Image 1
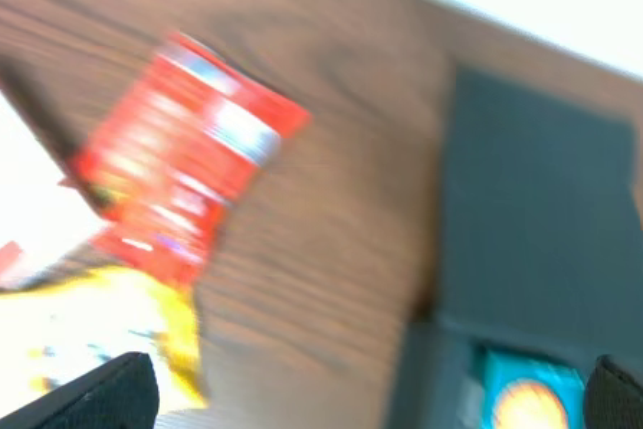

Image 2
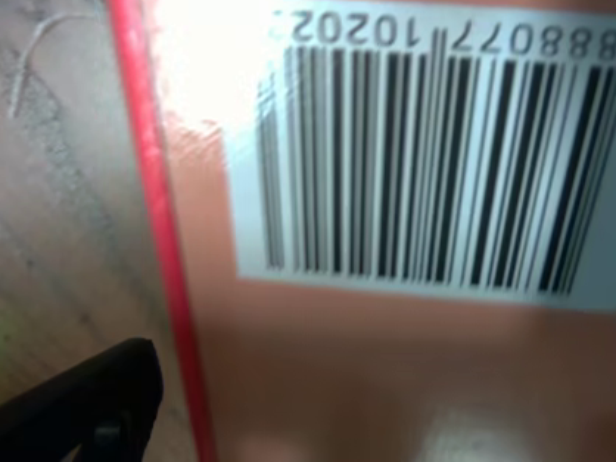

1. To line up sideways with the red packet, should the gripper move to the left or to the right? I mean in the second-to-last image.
left
